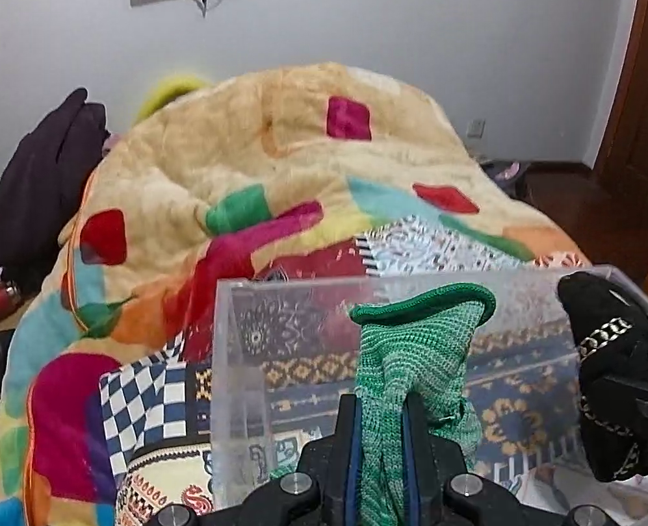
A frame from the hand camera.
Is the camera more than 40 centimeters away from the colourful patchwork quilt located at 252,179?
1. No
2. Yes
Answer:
2
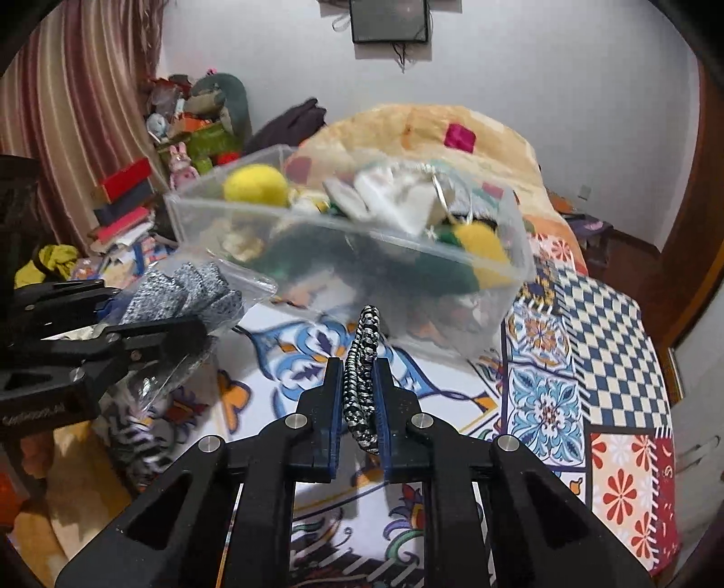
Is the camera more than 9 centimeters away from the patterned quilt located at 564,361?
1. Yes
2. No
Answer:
1
